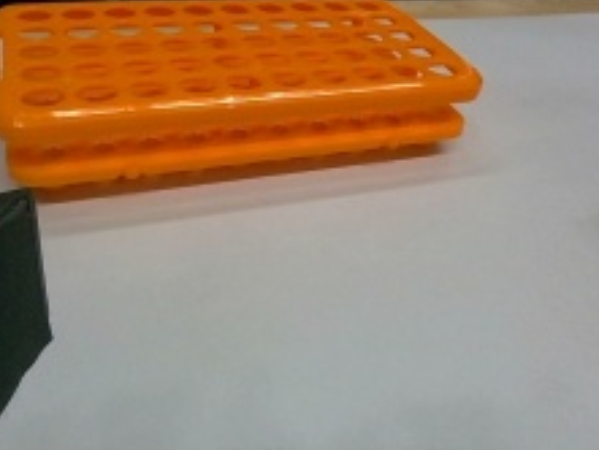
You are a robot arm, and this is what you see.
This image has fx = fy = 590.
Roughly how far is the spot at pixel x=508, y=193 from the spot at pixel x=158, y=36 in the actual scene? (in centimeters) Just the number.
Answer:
20.5
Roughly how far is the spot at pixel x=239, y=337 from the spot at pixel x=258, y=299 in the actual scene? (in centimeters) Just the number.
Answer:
2.1
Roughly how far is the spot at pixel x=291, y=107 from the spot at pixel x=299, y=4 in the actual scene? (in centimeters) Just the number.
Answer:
12.2
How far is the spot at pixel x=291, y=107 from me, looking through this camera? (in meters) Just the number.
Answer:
0.280
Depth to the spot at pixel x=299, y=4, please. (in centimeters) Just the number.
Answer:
36.7
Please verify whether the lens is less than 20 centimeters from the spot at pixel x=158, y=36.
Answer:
no
